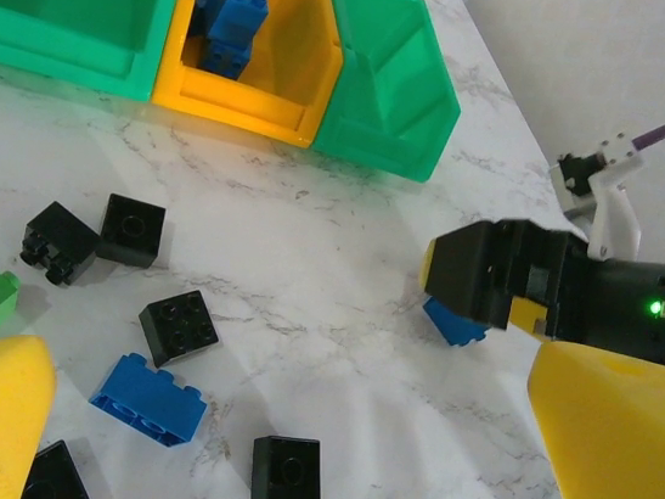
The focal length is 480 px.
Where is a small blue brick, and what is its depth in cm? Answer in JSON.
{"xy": [140, 397], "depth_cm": 21.7}
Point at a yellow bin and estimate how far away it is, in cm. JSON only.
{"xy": [279, 101], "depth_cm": 33.4}
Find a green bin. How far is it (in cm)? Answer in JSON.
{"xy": [392, 113], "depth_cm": 45.9}
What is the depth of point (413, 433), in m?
0.321
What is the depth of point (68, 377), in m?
0.233
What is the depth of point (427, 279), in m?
0.300
